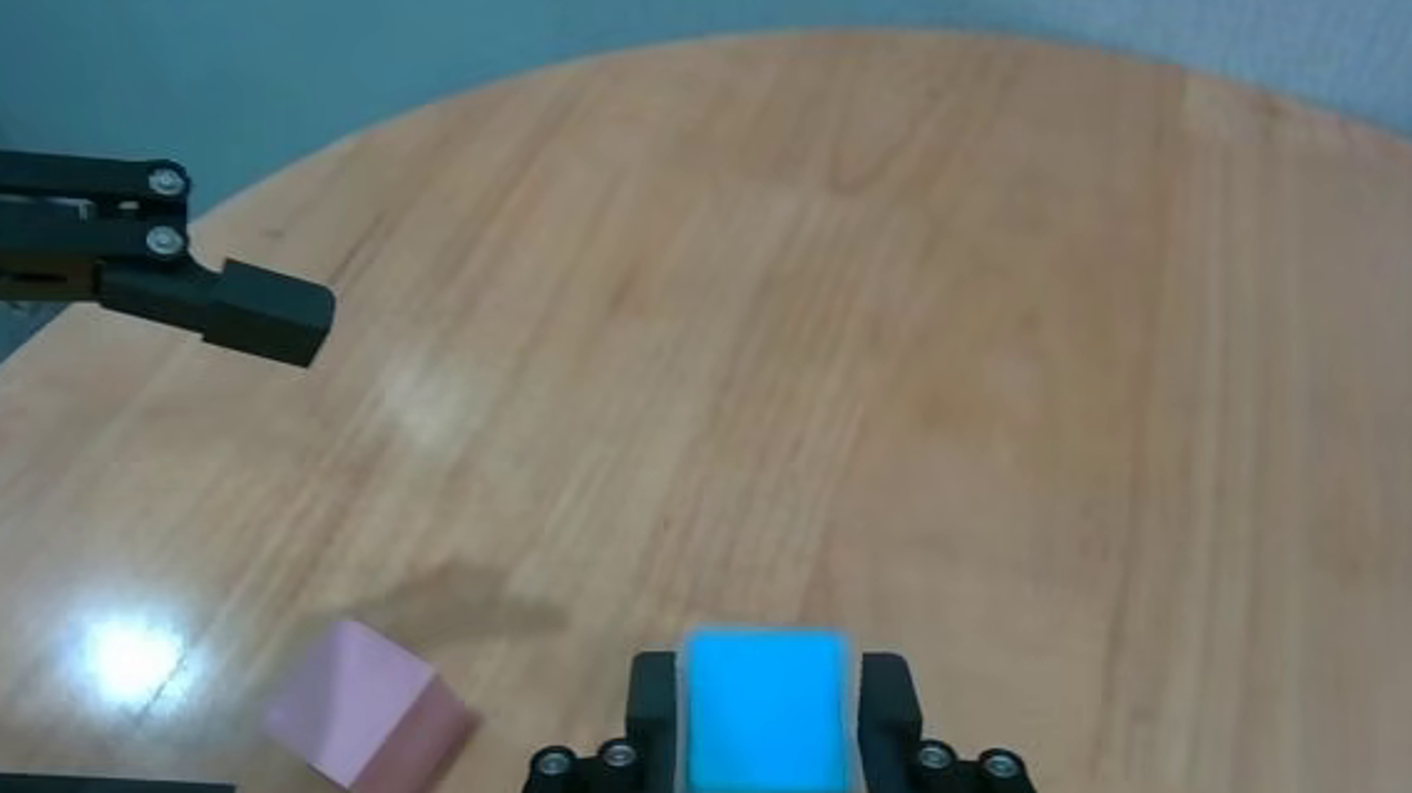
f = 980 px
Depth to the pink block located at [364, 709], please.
I'd say 21.6 centimeters.
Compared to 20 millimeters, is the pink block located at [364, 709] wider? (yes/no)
yes
